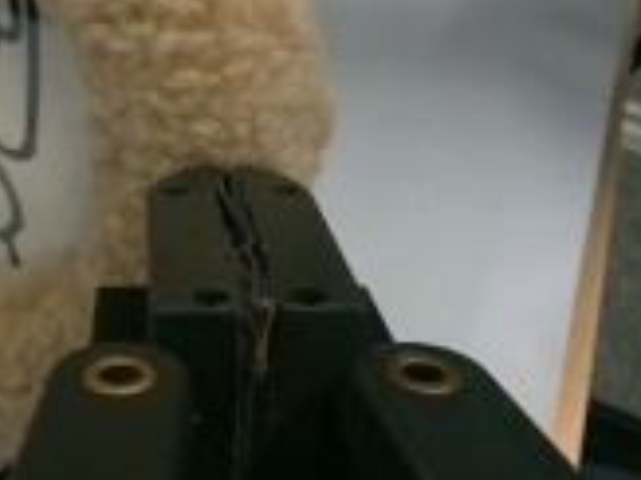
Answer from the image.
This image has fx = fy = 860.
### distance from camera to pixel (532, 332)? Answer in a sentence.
Pixel (532, 332) has a depth from the camera of 0.203m.

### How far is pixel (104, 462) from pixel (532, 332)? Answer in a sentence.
The Euclidean distance from pixel (104, 462) to pixel (532, 332) measures 0.155m.

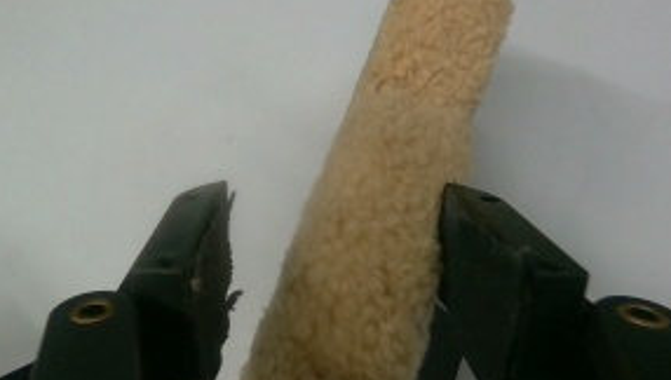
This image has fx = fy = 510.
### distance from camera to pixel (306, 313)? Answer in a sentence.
Pixel (306, 313) has a depth from the camera of 0.090m.

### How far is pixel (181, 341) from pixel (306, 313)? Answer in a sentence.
The Euclidean distance from pixel (181, 341) to pixel (306, 313) measures 0.025m.

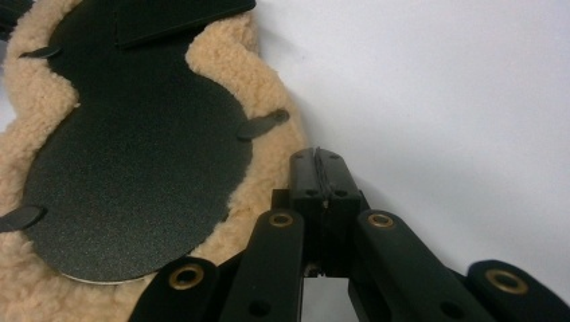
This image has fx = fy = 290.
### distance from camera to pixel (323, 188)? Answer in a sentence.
Pixel (323, 188) has a depth from the camera of 0.082m.

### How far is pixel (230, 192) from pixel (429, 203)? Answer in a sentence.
The Euclidean distance from pixel (230, 192) to pixel (429, 203) measures 0.078m.

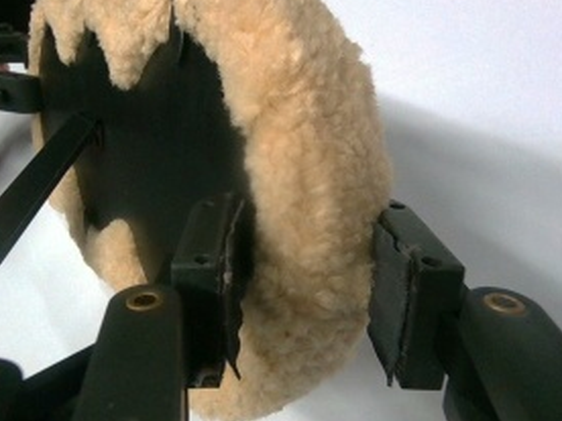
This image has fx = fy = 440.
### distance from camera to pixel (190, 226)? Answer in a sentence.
Pixel (190, 226) has a depth from the camera of 0.087m.

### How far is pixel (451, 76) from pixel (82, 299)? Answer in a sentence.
The Euclidean distance from pixel (451, 76) to pixel (82, 299) measures 0.225m.

